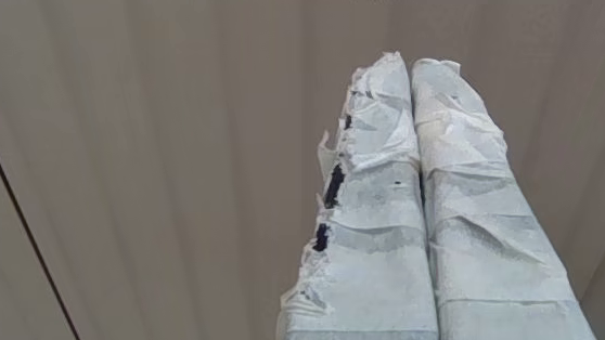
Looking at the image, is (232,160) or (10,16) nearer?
(10,16)

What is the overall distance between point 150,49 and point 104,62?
0.095 ft

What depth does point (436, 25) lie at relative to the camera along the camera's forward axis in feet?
1.17

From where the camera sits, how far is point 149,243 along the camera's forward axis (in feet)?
1.70

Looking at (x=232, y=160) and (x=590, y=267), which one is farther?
(x=590, y=267)

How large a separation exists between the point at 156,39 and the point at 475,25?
0.549 ft

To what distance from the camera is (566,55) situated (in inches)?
14.32

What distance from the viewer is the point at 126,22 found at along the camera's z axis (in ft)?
1.22

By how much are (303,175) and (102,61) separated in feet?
0.46

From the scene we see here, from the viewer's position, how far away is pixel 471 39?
1.182ft

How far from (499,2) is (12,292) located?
44.3 cm

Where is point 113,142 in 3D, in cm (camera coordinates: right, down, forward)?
(-11.5, -1.8, 44.2)

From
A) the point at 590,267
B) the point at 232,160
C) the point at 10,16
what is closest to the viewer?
the point at 10,16

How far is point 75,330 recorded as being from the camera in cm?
62.2

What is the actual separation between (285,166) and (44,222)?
0.18m

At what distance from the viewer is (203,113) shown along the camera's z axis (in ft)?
1.36

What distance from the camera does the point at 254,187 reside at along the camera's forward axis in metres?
0.46

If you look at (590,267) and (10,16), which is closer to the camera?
(10,16)

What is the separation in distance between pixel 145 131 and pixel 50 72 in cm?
6.4

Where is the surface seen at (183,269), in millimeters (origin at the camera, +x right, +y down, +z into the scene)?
(-86, 72, 537)

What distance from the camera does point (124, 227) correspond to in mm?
507

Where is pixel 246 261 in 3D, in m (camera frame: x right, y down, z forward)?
(-0.039, 0.065, 0.524)

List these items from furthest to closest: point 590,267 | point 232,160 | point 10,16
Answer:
point 590,267 → point 232,160 → point 10,16
